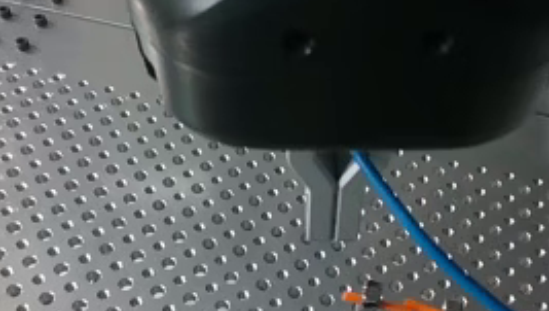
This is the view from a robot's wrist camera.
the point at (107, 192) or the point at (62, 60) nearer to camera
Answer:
The point at (107, 192).
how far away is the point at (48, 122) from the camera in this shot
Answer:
17.7in.
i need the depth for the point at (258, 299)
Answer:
14.6in.
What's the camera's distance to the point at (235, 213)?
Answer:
16.3in.
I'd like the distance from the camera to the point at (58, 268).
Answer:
15.0in.
